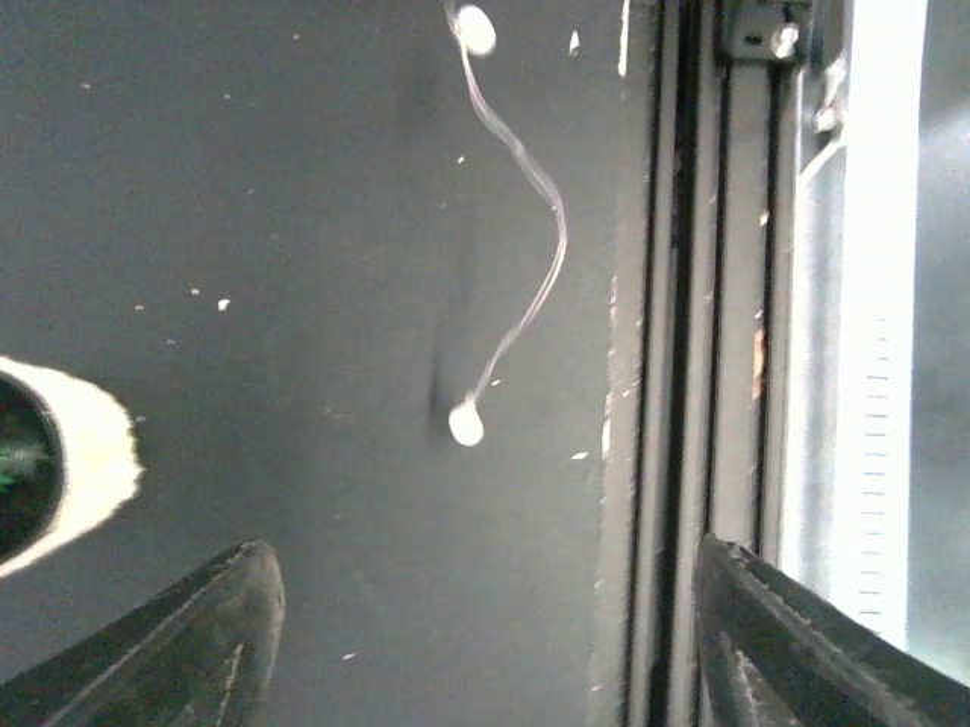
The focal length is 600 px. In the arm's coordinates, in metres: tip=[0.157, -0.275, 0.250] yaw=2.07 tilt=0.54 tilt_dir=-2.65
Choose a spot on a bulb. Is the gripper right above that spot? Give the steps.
Bulb: pixel (466, 424)
Going straight down, the gripper lands at: (492, 468)
Gap right in the picture ≈ -0.015 m
Gap up in the picture ≈ 0.024 m
Picture right, in the arm's axes = (cos(yaw), sin(yaw)) = (cos(2.07), sin(2.07)) = (-0.479, 0.878)
Picture up, in the arm's axes = (-sin(yaw), cos(yaw)) = (-0.878, -0.479)
Move = gap right · picture right + gap up · picture up = -0.015 · (-0.479, 0.878) + 0.024 · (-0.878, -0.479) = (-0.014, -0.025) m
New position = tip + move = (0.157, -0.275) + (-0.014, -0.025) = (0.143, -0.300) m
Distance to move = √((-0.014)² + (-0.025)²) = 0.029 m
Lined up (within 0.02 m)? 0.029 ≥ 0.02, so no
